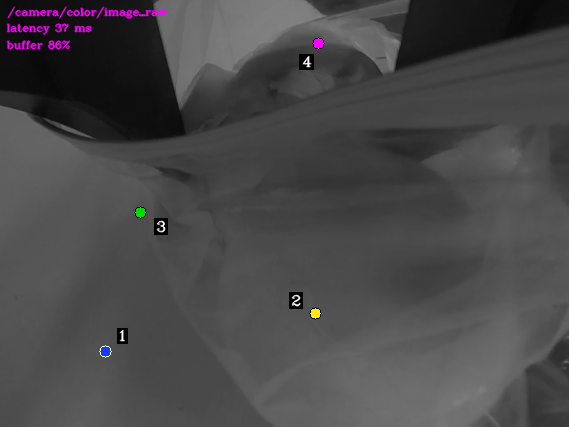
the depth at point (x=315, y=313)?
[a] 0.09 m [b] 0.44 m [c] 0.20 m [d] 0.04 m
a

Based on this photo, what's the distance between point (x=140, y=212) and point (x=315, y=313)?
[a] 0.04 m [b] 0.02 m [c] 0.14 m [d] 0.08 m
c

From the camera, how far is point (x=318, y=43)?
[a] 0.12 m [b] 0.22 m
a

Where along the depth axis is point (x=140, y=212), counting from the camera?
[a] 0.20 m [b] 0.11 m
a

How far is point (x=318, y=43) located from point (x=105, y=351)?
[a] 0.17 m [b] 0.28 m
a

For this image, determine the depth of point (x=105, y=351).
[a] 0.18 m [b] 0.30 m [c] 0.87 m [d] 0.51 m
a

